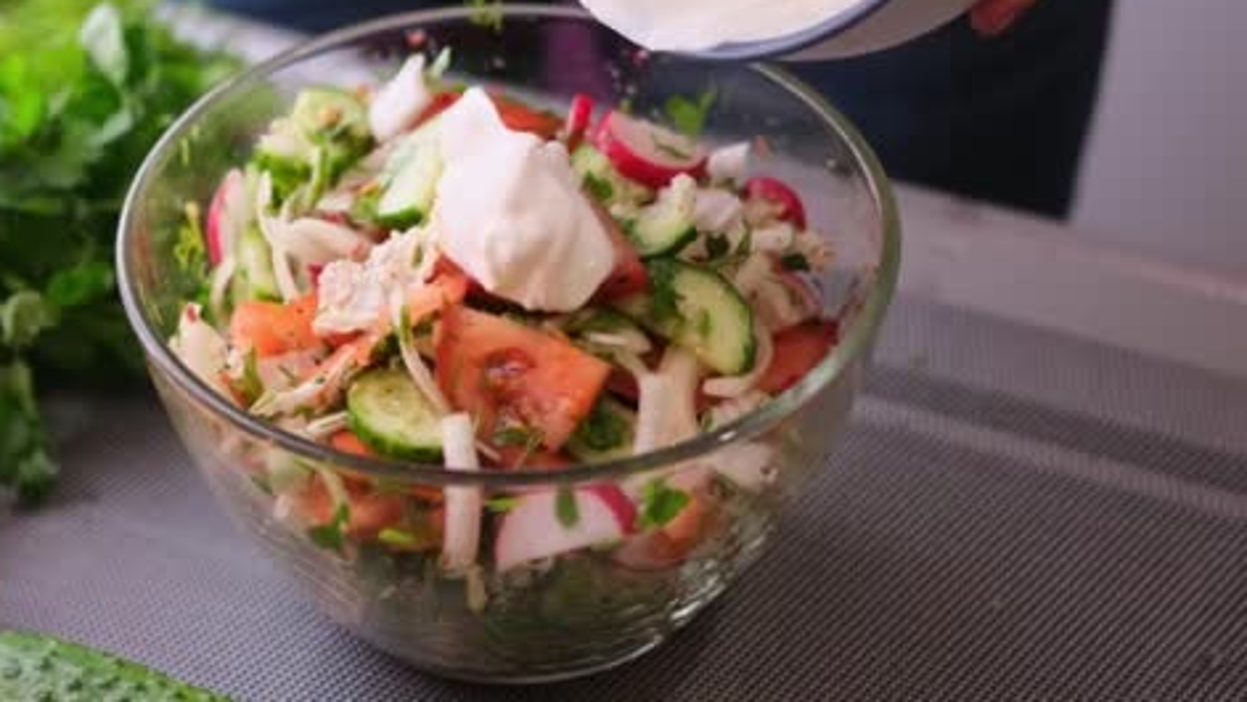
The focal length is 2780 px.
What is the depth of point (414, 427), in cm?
78.5
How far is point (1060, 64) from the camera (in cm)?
117.8
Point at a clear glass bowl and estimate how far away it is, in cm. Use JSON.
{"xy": [708, 467], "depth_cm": 76.8}
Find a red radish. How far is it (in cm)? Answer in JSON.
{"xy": [554, 533], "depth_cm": 76.9}
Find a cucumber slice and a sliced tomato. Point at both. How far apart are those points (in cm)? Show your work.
Cucumber slice: at (697, 316), depth ≈ 81.7 cm
Sliced tomato: at (514, 374), depth ≈ 79.9 cm
Difference across the image ≈ 5.7 cm
Depth difference = 81.7 − 79.9 = 1.8 cm
Straight-line distance = √(difference across the image² + depth difference²) = √(5.7² + 1.8²) = 6.0 cm
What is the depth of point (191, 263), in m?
0.904
